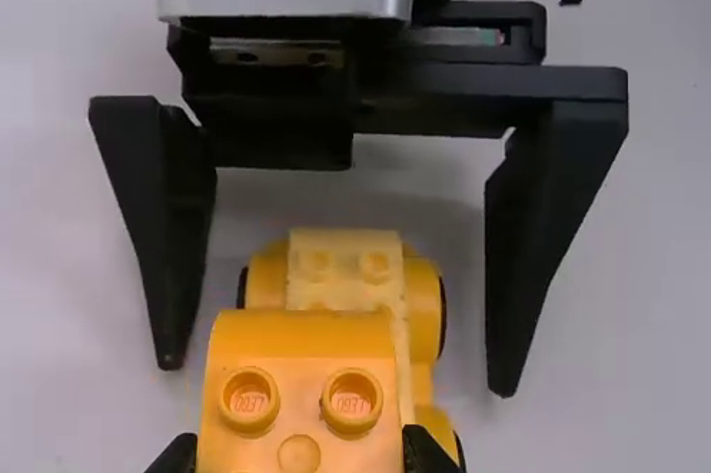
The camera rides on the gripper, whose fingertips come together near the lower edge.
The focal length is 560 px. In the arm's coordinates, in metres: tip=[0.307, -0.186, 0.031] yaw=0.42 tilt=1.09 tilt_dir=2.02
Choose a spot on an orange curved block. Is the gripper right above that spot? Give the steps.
Orange curved block: pixel (299, 446)
Spot straight below the gripper: (299, 460)
Gap right in the picture ~ 0.001 m
Gap up in the picture ~ -0.001 m
Picture right, in the arm's axes = (cos(yaw), sin(yaw)) = (cos(0.42), sin(0.42)) = (0.913, 0.408)
Picture up, in the arm's axes = (-sin(yaw), cos(yaw)) = (-0.408, 0.913)
Move = gap right * picture right + gap up * picture up = 0.001 * (0.913, 0.408) + (-0.001) * (-0.408, 0.913) = (0.001, -0.001) m
New position = tip + move = (0.307, -0.186) + (0.001, -0.001) = (0.308, -0.187) m
Distance to move = sqrt(0.001**2 + (-0.001)**2) = 0.001 m
Lined up (within 0.02 m)? 0.001 < 0.02, so yes
